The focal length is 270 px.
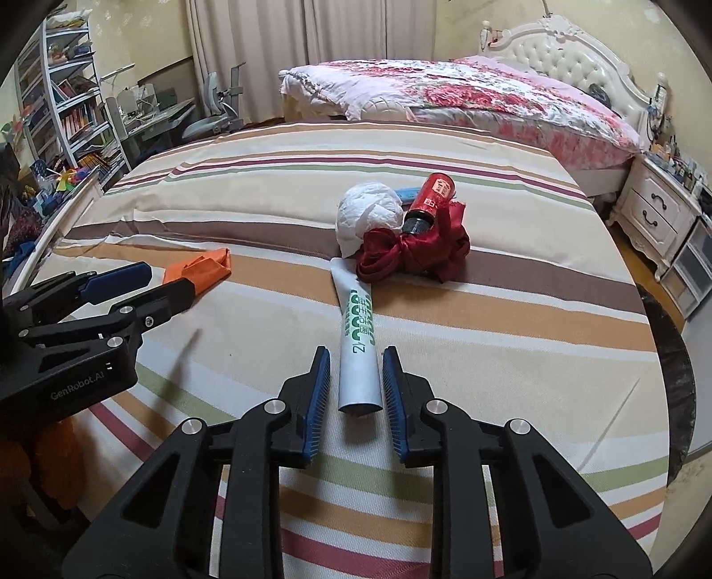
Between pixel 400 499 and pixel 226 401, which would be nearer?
pixel 400 499

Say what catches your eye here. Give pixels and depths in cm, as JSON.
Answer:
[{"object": "red can", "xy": [431, 196], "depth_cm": 17.1}, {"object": "white crumpled ball", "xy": [366, 214], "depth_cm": 14.8}]

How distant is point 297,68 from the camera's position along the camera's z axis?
4.470ft

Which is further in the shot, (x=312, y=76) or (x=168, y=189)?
(x=312, y=76)

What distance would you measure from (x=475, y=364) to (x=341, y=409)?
6.8 centimetres

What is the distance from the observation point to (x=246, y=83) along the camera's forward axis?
191.1cm

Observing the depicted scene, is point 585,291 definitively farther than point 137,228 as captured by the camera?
No

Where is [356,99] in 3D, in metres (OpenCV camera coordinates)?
(-0.001, -0.406, 0.493)

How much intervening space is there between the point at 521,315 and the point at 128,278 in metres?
0.250

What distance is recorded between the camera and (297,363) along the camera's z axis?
0.129 m

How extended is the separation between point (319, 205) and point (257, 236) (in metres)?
0.055

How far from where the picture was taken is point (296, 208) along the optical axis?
212 mm

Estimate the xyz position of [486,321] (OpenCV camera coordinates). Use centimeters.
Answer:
(6.9, 1.8, 13.5)

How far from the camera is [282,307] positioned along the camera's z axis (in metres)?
0.151

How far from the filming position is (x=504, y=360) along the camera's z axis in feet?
0.393

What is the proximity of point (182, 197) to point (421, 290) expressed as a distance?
0.275 m

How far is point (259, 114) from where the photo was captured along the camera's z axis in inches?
87.63

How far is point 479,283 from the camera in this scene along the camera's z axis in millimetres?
151
